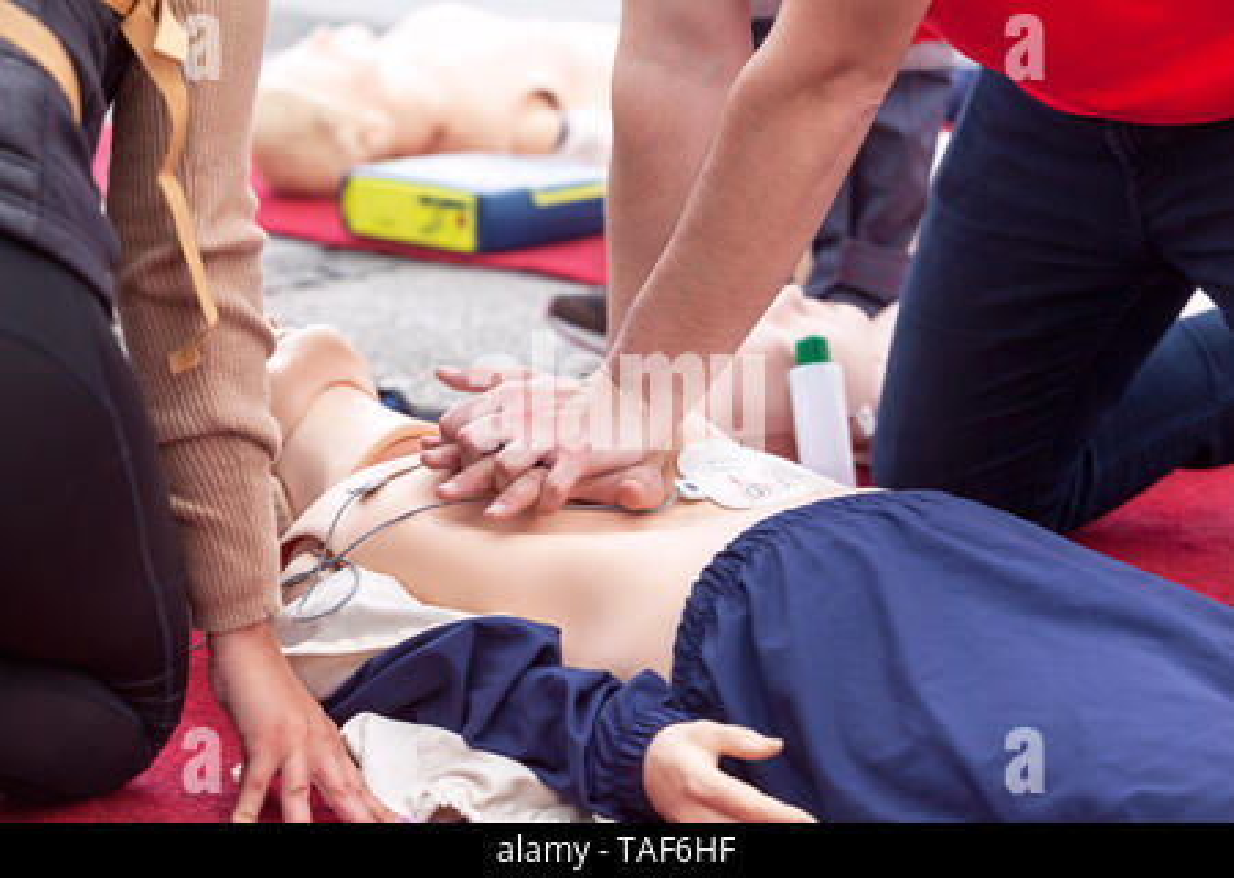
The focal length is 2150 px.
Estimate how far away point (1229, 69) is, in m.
1.50
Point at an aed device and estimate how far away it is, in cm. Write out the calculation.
Pixel: (475, 201)
Edges: (341, 201), (601, 201)
Apparent size = 601 - 341 = 260 px
Physical size ~ 36.5 cm
Distance = focal length * physical size / apparent size = 2150 * 36.5 / 260 = 301.8 cm
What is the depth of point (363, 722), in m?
1.41
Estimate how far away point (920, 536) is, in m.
1.38
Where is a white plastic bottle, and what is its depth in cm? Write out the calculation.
Pixel: (821, 412)
Edges: (810, 336), (837, 481)
Apparent size = sqrt((837 - 810)**2 + (481 - 336)**2) = 147 px
Physical size ~ 13.2 cm
Distance = focal length * physical size / apparent size = 2150 * 13.2 / 147 = 193.1 cm
